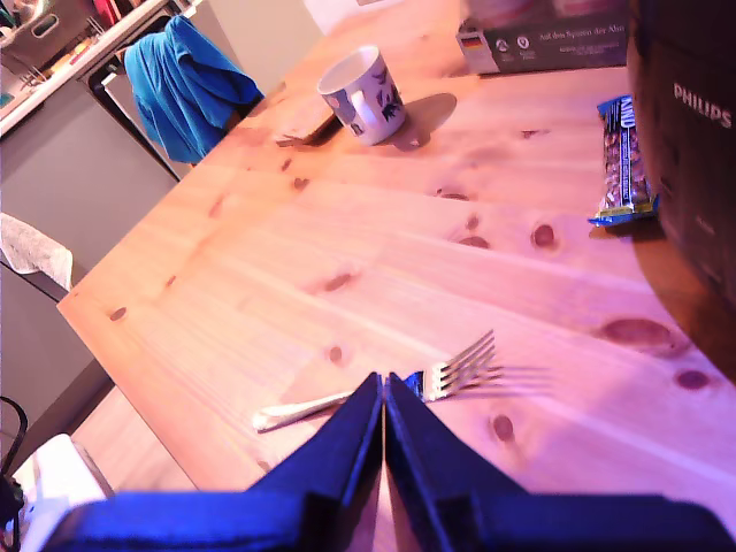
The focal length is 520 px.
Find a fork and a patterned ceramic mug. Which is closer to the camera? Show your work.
Fork: pixel (432, 384), depth: about 36.0 cm
Patterned ceramic mug: pixel (357, 86), depth: about 57.3 cm
Compare the depths: 36.0 < 57.3
Closer to the camera: fork
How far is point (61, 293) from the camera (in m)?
1.95
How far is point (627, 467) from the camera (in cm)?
26.9
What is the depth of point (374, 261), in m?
0.49
